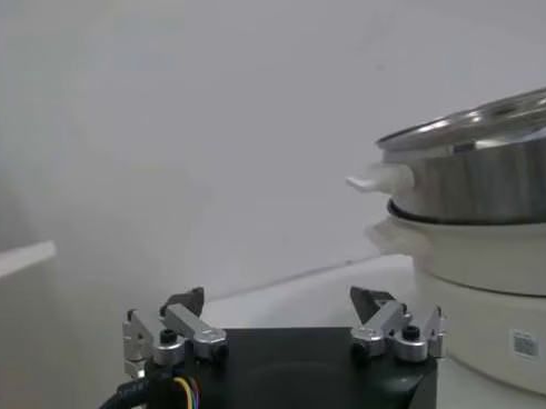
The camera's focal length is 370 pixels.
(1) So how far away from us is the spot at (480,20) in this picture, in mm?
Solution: 617 millimeters
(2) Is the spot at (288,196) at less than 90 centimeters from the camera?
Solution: Yes
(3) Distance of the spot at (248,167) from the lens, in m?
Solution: 0.660 meters
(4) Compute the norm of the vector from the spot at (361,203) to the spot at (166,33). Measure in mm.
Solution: 455 millimeters
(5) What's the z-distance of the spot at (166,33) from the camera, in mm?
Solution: 622 millimeters
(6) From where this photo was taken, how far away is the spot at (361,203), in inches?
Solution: 26.4 inches
